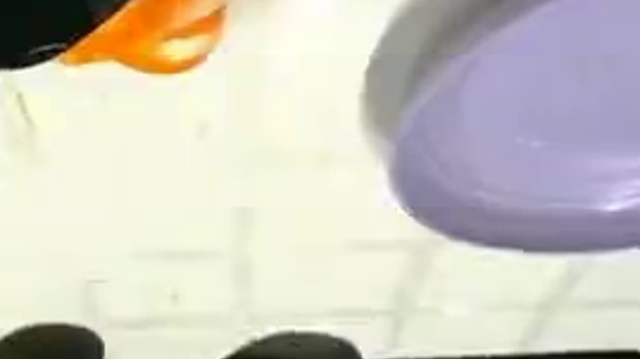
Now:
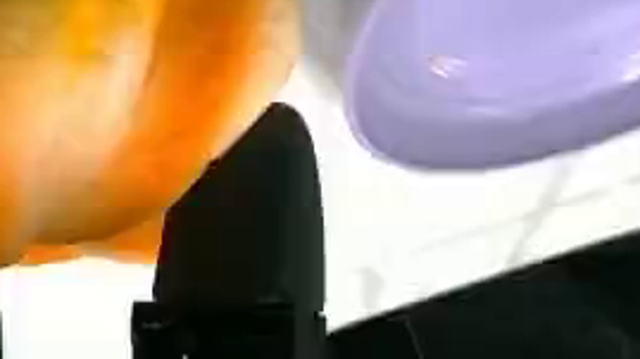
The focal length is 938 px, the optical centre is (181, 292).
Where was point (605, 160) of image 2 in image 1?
[614, 274]
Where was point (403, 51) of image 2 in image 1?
[445, 134]
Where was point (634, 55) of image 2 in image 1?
[635, 187]
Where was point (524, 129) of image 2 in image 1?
[534, 222]
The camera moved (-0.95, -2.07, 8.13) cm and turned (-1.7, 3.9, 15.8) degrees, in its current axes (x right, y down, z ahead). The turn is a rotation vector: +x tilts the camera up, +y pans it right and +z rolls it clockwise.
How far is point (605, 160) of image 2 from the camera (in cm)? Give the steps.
In image 1: (614, 274)
Lens distortion: small
With the camera's turn undone = (614, 274) rotated by (1.7, -3.9, -15.8) degrees = (516, 142)
Disparity in x = 516 - 605 = -89 px
Pixels from centre = 516 - 181 = 335 px
Depth = (focal length * move right - pixels from centre * move ahead) / disparity = (938 * (-0.95) - 335 * 8.13) / (-89) = (-891.1 - 2723.55) / (-89) = -3614.65 / (-89) = 40.6 cm
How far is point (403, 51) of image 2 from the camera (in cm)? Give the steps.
In image 1: (445, 134)
Lens distortion: small
With the camera's turn undone = (445, 134) rotated by (1.7, -3.9, -15.8) degrees = (324, 51)
Disparity in x = 324 - 403 = -79 px
Pixels from centre = 324 - 181 = 143 px
Depth = (focal length * move right - pixels from centre * move ahead) / disparity = (938 * (-0.95) - 143 * 8.13) / (-79) = (-891.1 - 1162.59) / (-79) = -2053.69 / (-79) = 26.0 cm
